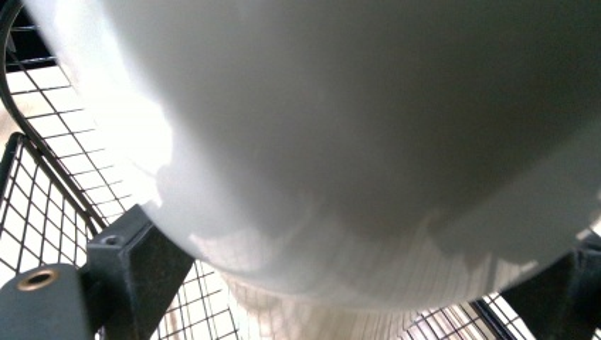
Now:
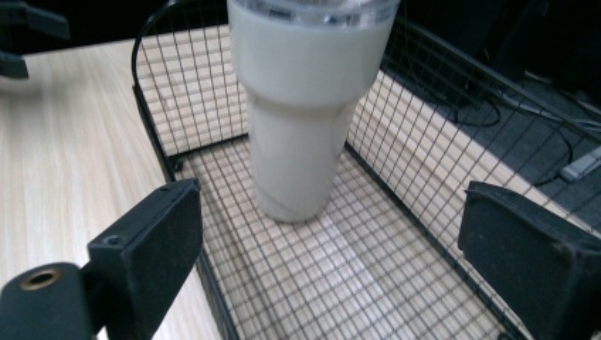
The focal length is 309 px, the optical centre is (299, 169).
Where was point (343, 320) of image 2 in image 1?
out of view
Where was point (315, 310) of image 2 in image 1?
out of view
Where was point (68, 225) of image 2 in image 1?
out of view
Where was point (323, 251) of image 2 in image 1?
out of view
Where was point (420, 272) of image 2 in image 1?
out of view
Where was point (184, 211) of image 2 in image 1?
on the gripper
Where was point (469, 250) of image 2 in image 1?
on the gripper
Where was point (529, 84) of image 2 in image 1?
out of view
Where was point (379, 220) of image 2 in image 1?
out of view
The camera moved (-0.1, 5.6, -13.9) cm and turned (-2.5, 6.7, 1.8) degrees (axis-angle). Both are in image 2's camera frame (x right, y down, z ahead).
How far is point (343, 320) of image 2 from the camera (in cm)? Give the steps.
In image 1: out of view, so can't triangulate
Depth ≈ 24.7 cm
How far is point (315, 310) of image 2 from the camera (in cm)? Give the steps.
In image 1: out of view, so can't triangulate
Depth ≈ 25.0 cm
